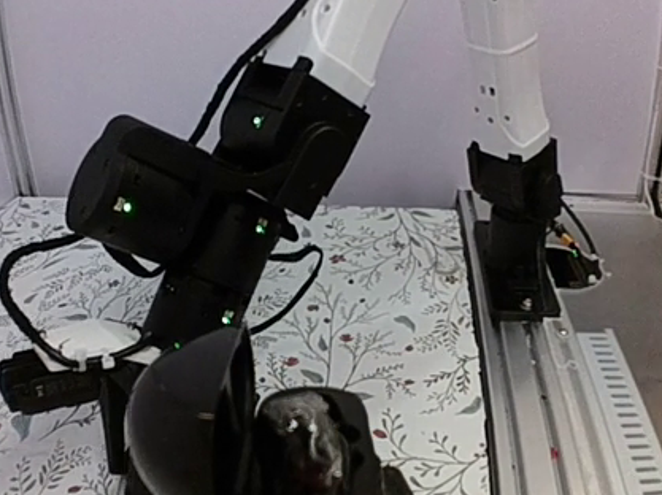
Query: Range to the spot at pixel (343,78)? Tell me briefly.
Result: Its depth is about 30.7 centimetres.
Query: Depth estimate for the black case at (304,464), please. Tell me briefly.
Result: Maybe 6.7 centimetres.
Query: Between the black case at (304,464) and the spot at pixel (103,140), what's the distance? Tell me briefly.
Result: Looks like 25.8 centimetres.
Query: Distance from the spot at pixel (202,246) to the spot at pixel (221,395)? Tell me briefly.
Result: I'd say 23.8 centimetres.
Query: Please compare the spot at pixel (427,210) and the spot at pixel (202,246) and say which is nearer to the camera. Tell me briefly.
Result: The spot at pixel (202,246).
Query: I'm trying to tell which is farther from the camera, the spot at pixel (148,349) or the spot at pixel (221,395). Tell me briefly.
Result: I think the spot at pixel (148,349).
